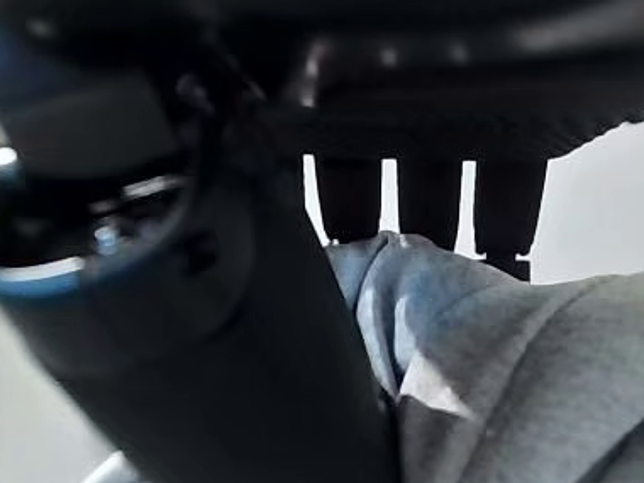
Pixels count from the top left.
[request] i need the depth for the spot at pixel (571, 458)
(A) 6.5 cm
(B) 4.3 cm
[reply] (A)
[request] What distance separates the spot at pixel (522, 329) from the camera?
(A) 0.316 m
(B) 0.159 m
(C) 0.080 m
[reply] (C)
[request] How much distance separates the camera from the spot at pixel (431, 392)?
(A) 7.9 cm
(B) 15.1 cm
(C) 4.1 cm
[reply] (A)
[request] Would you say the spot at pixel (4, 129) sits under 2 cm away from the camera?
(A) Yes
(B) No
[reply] (B)
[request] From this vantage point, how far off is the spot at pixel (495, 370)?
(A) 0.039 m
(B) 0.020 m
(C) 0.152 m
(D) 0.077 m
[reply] (D)
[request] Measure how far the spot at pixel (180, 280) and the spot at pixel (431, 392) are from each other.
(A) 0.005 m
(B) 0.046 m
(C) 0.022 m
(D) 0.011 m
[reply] (B)
